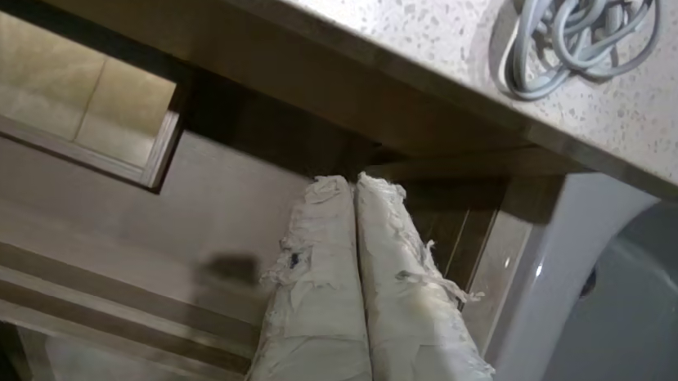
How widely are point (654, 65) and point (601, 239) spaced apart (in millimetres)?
323

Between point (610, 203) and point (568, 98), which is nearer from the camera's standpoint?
point (568, 98)

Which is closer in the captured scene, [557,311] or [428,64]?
[428,64]

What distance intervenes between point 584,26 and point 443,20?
79mm

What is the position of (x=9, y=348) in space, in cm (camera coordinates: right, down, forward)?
(-64.8, 31.0, 97.3)

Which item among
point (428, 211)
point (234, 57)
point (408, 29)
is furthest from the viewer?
point (428, 211)

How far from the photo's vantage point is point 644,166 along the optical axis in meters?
0.33

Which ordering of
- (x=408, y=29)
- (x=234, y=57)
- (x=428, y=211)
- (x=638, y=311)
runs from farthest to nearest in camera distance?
(x=638, y=311)
(x=428, y=211)
(x=234, y=57)
(x=408, y=29)

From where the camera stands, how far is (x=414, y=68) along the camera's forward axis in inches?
11.71

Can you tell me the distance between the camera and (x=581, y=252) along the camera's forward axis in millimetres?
605

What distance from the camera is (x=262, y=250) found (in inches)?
32.89

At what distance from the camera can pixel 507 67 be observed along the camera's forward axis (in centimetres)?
30.3

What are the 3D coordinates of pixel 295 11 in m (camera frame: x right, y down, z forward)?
(-0.023, -0.093, 0.278)

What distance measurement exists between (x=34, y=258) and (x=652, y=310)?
45.21 inches

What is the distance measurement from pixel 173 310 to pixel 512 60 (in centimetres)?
62.7

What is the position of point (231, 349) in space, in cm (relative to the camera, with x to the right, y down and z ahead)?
(-14.8, 22.1, 71.0)

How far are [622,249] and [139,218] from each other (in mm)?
916

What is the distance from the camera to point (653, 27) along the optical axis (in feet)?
1.07

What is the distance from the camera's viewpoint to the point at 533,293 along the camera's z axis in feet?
1.91

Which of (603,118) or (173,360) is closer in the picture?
(603,118)

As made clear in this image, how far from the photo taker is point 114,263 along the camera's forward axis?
30.67 inches

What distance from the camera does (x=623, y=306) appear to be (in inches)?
42.07

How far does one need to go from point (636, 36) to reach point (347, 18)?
180mm
